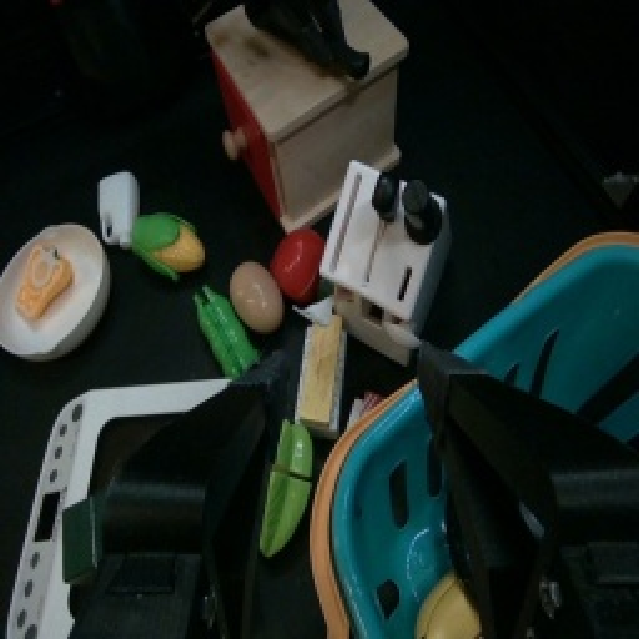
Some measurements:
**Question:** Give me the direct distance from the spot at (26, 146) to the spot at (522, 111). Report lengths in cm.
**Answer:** 64.3

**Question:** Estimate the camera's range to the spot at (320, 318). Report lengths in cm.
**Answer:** 34.6

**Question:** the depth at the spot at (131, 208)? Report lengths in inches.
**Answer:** 17.4

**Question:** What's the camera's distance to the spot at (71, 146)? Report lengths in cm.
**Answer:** 51.9

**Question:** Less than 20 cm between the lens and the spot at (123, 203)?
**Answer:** No

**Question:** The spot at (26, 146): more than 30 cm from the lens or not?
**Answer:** Yes

